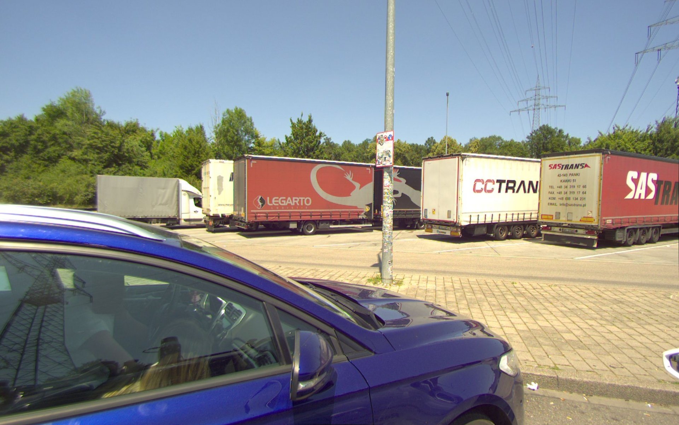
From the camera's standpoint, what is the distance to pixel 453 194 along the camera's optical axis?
16.0 meters

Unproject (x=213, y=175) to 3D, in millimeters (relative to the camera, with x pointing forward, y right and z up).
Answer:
(19671, -7296, 2156)

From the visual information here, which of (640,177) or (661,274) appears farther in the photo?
(640,177)

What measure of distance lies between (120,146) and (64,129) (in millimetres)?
11255

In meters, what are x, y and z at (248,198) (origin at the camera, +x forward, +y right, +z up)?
(17.42, -4.67, 0.78)

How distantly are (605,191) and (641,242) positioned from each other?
4120 millimetres

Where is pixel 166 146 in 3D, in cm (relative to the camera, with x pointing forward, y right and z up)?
(4118, -2077, 783)

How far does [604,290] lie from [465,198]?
10.2 m

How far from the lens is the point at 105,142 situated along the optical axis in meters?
36.6

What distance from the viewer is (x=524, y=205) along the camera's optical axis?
18366mm

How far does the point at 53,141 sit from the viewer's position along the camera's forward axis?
4273 cm

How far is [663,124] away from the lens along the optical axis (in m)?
35.8

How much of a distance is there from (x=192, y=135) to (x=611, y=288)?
1555 inches

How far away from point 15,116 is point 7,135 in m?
3.66

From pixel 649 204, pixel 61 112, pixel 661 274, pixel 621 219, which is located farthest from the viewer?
pixel 61 112

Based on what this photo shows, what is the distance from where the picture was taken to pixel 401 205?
22.2 meters

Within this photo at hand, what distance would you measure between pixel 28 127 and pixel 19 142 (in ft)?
6.26

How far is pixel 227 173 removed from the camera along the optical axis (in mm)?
20112

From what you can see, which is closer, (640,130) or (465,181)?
(465,181)

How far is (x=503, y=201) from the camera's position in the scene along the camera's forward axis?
1749cm

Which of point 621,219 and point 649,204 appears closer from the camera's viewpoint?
point 621,219

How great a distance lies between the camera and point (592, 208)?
554 inches

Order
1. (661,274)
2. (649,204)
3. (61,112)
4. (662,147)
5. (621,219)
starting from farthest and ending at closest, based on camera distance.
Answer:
(61,112)
(662,147)
(649,204)
(621,219)
(661,274)
